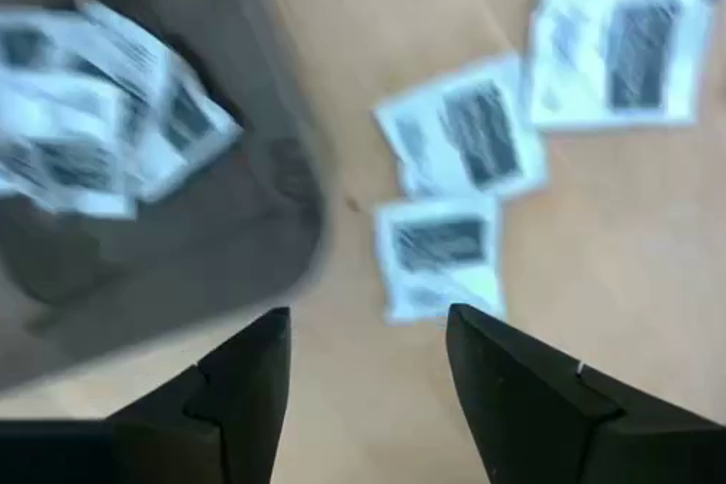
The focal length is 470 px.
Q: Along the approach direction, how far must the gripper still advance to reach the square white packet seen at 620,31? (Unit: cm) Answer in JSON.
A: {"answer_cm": 8.2}
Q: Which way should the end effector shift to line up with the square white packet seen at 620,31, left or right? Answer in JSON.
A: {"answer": "right"}
